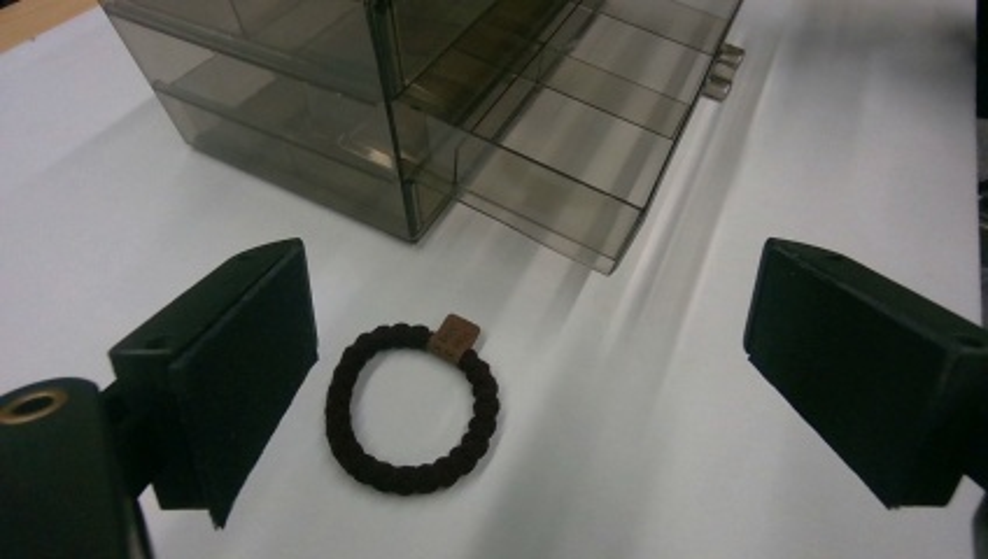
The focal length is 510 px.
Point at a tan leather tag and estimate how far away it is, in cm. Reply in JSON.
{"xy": [455, 338], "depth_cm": 18.6}
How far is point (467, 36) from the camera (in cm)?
18.5
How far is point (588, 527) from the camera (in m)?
0.156
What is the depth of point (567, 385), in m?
0.183
